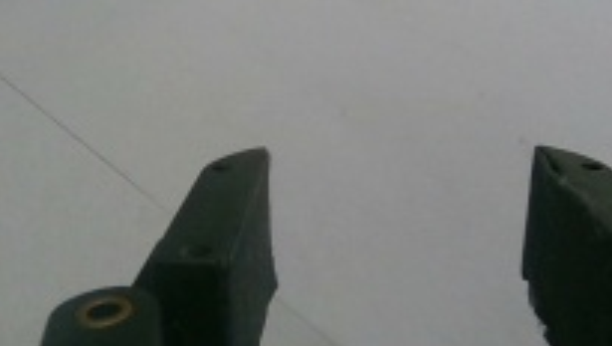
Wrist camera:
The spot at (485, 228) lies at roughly 18.0 cm from the camera.
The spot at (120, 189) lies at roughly 19.0 cm from the camera.
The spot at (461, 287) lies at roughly 16.9 cm from the camera.
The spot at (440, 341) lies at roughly 16.1 cm from the camera.
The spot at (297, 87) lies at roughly 21.2 cm from the camera.
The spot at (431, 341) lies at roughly 16.1 cm from the camera.
